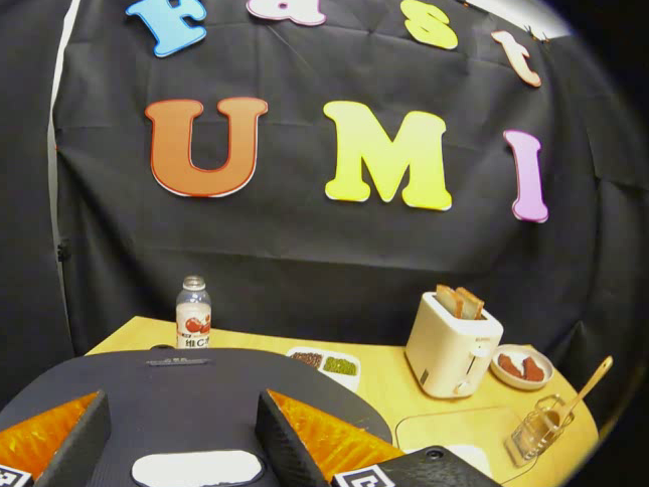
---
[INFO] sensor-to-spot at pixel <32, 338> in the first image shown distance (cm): 54.8
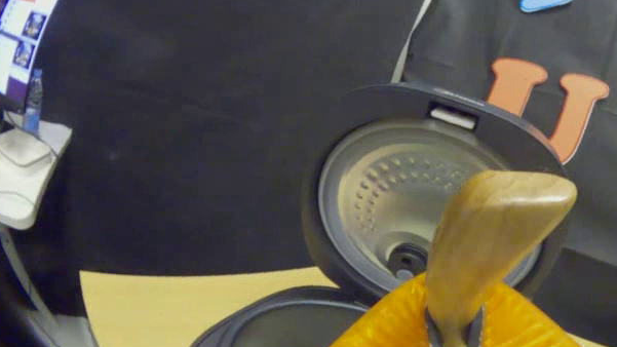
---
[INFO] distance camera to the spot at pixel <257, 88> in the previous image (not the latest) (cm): 68.9
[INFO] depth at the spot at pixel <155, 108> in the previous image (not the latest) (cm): 65.0
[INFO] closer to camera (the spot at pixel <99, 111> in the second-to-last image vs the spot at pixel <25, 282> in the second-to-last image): spot at pixel <25, 282> in the second-to-last image
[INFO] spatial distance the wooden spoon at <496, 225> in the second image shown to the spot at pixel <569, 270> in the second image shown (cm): 74.2
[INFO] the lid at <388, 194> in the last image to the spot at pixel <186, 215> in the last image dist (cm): 87.4
